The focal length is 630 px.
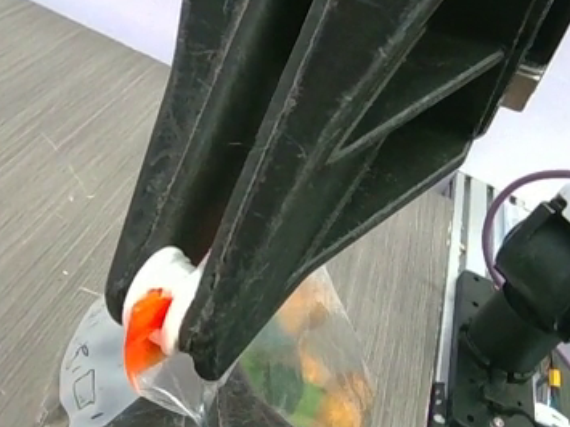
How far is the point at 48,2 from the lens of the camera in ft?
2.688

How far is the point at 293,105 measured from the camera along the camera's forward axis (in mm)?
89

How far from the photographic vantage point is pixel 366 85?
0.089 m

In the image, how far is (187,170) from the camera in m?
0.094

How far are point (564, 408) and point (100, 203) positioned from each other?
1.394ft

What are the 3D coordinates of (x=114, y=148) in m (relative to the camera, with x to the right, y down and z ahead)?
(-0.161, -0.061, 0.592)

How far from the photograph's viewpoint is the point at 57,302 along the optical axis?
42.4 centimetres

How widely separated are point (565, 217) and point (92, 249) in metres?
0.346

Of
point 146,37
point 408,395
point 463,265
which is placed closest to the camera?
point 408,395

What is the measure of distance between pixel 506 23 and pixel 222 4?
0.172ft

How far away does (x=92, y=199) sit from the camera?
1.714 feet

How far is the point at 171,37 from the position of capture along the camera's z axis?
0.804 m

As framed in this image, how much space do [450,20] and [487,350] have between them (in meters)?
0.451

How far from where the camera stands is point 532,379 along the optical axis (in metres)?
0.542

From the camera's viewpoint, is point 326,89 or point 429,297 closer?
point 326,89

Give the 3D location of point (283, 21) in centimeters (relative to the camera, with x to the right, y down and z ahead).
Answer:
(-0.1, -2.9, 10.1)

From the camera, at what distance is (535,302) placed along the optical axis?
47.8 centimetres

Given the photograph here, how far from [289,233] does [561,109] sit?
2.417 ft

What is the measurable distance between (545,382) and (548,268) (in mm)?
142

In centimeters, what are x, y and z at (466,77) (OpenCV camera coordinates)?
(3.1, -2.3, 11.5)

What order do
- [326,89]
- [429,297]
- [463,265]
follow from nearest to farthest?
[326,89] → [429,297] → [463,265]

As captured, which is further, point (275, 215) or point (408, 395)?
point (408, 395)
